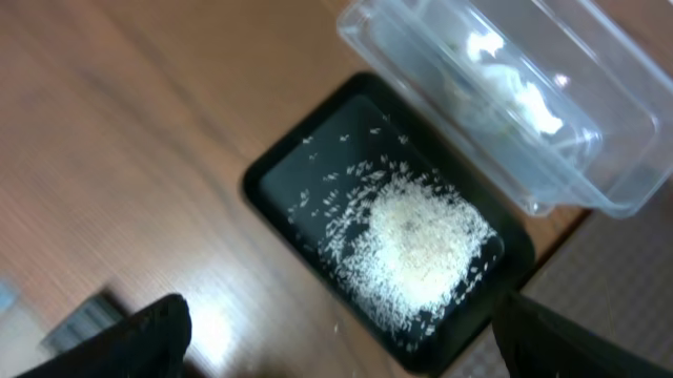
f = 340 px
**what depth is the black tray at (365,108) at**
Approximately 15.2 inches.

**Tell me if the black tray at (365,108) is further right than the fingers. (Y/N)**
Y.

